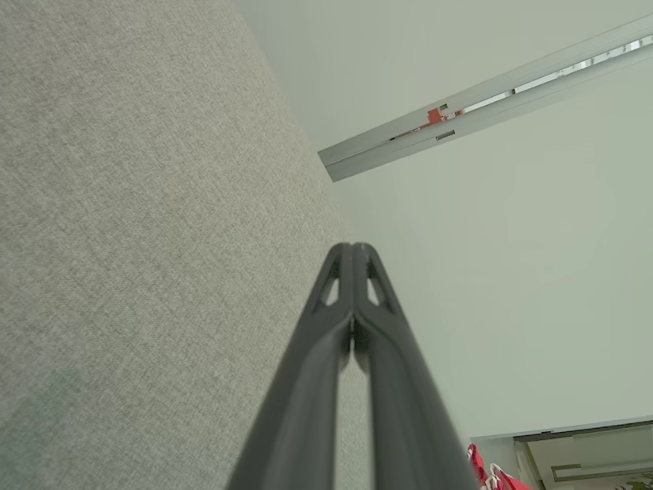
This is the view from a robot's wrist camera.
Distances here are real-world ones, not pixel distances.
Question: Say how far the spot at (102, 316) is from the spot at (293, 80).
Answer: approx 62.4 centimetres

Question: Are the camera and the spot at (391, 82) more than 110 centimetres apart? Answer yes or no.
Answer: no

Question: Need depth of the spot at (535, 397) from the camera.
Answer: Around 103.4 centimetres.

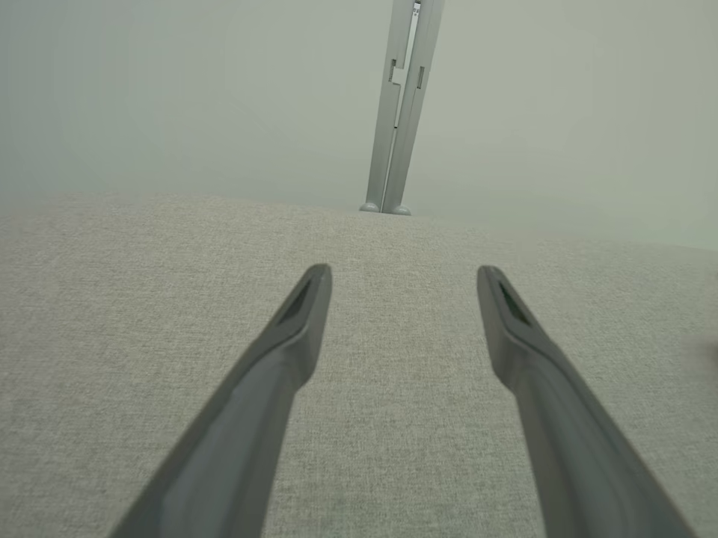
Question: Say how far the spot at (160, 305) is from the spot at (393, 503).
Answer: approx 18.7 centimetres

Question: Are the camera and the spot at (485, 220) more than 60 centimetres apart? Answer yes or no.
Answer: yes

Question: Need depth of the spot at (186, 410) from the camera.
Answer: Around 19.4 centimetres.

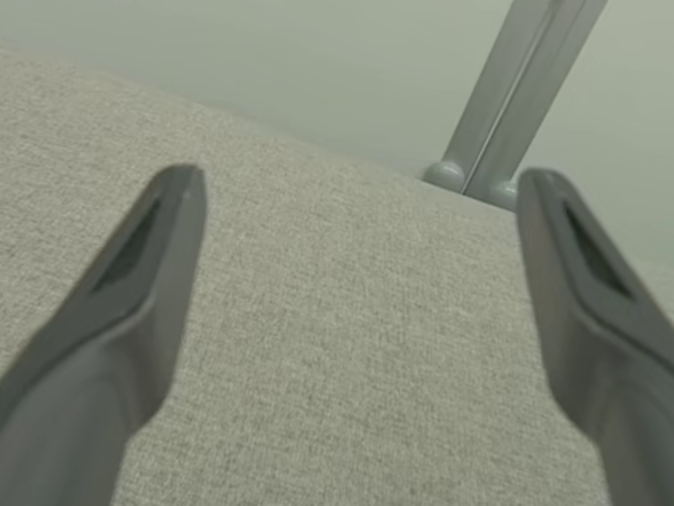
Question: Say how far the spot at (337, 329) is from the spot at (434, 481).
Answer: approx 6.9 centimetres

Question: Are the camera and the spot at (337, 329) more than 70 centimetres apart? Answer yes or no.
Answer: no

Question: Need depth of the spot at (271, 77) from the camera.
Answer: Around 73.7 centimetres.

